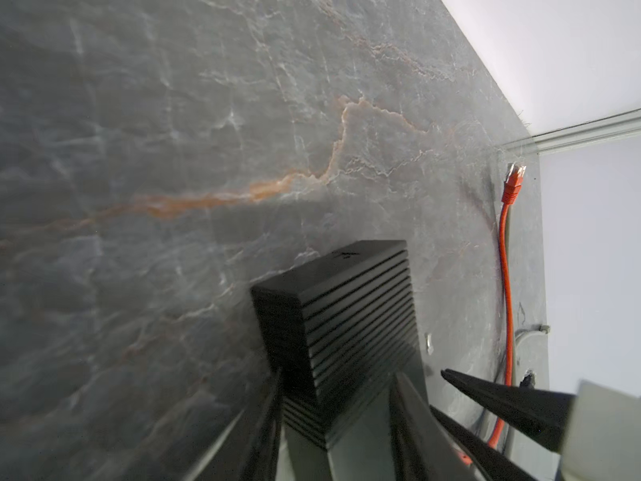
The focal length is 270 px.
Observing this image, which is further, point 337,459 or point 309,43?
point 309,43

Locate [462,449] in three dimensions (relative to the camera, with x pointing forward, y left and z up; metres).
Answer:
(0.158, -0.084, -0.115)

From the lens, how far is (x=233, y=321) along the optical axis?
97mm

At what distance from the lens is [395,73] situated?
0.174 m

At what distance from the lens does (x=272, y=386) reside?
0.085 metres

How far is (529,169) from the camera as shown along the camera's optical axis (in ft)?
1.525

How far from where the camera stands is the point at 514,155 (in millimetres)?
395

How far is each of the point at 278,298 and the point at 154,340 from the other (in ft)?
0.121

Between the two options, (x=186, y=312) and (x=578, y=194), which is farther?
(x=578, y=194)

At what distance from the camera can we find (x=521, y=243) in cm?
40.6

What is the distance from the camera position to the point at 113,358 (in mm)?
74

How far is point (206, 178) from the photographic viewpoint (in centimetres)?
9.2

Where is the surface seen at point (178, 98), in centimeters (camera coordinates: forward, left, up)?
(8.7, 4.5, 4.2)

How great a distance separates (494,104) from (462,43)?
4.13 inches

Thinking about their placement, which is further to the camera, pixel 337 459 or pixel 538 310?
pixel 538 310

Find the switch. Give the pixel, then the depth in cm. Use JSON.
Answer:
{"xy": [337, 317], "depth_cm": 9.4}

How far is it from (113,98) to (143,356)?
2.64 inches
